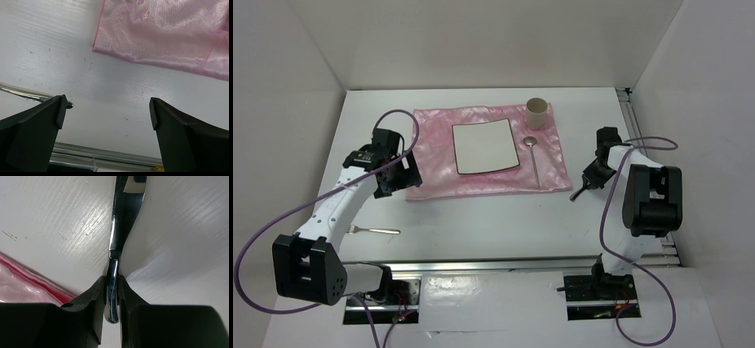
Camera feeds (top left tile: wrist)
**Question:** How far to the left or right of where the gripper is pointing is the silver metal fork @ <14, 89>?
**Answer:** Left: 15.1 cm.

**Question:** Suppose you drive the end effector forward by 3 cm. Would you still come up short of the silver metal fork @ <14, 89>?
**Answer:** Yes.

